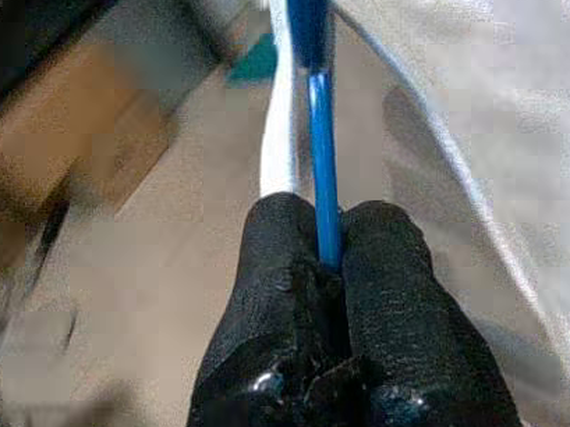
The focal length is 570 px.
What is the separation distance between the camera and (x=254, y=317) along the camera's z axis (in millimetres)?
66

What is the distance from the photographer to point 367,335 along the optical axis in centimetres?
6.3

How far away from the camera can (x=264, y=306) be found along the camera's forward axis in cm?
6.7

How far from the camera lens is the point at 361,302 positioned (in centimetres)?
6.7

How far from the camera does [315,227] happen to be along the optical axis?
0.086 metres

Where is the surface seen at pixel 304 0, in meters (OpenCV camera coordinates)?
(0.003, -0.028, 0.072)

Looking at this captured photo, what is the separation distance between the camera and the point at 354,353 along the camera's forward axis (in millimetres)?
63

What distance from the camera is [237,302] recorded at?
71mm

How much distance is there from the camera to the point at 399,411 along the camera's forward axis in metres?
0.057

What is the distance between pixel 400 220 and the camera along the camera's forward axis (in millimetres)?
84
